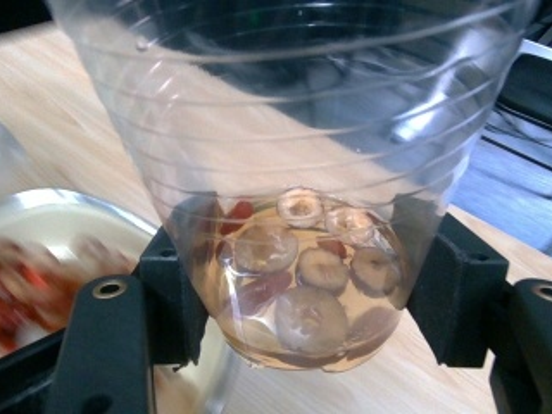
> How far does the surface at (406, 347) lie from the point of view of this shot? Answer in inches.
Approximately 11.6 in.
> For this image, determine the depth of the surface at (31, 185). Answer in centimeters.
It's about 34.7 cm away.
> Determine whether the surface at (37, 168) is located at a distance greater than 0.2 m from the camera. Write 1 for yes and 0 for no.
1
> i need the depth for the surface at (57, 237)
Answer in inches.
That's 7.4 in.
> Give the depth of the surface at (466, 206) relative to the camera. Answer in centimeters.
135.7 cm from the camera.
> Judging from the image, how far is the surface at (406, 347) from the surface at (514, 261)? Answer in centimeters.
About 16.4 cm, straight-line.
